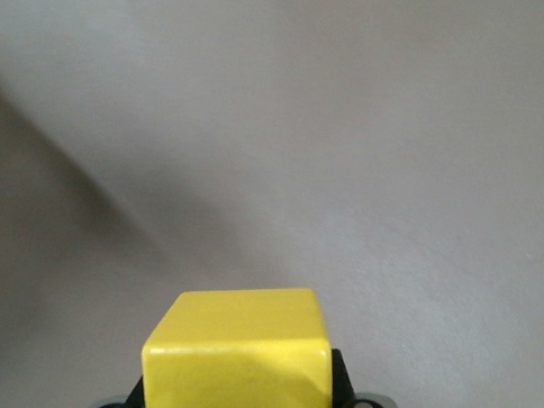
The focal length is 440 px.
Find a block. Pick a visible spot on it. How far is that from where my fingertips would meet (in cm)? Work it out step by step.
Where the fingertips would meet: pixel (248, 370), depth ≈ 16.4 cm
Block: pixel (237, 361), depth ≈ 11.4 cm
Ahead = object depth - fingertip depth = 11.4 - 16.4 = -5.0 cm
Right of the fingertips ≈ 0.1 cm
Down from the fingertips ≈ -2.1 cm
Total distance = √(ahead² + right² + down²) = √((-5.0)² + 0.1² + (-2.1)²) = 5.4 cm
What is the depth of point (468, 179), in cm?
32.0
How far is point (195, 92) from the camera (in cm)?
31.8
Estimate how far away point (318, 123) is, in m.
0.319
